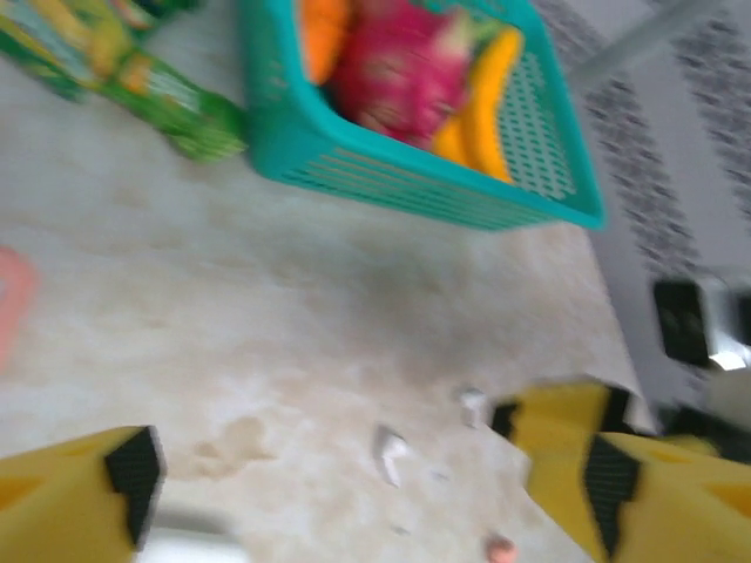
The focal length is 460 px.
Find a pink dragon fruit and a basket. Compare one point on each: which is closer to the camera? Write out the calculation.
Pink dragon fruit: pixel (397, 81), depth: about 31.8 cm
Basket: pixel (303, 146), depth: about 25.9 cm
Depths: 25.9 < 31.8
Closer: basket
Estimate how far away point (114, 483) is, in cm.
7.8
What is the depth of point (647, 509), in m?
0.07
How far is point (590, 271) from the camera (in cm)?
64.6
